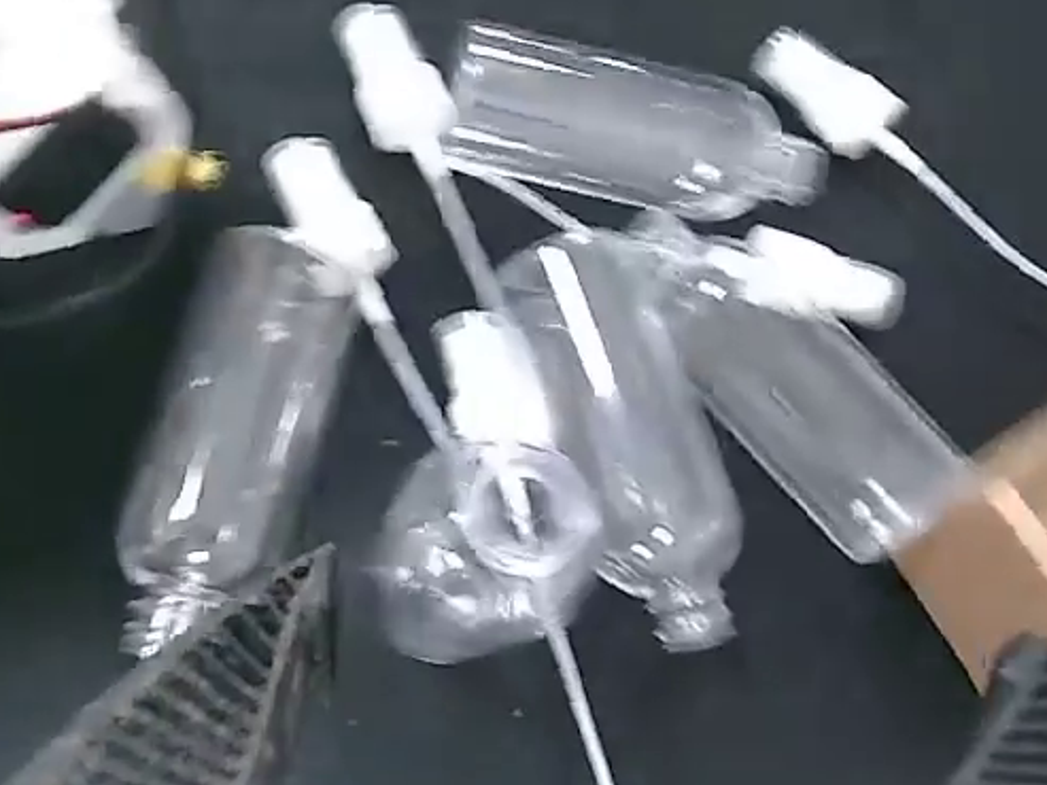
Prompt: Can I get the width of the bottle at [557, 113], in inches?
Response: It measures about 1.8 inches.

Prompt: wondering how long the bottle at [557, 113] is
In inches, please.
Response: around 4.8 inches

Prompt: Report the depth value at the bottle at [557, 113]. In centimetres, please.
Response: Maybe 29.7 centimetres.

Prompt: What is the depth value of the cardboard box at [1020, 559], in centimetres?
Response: Roughly 23.8 centimetres.

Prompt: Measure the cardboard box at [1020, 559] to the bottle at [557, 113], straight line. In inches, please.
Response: Best guess: 6.9 inches.

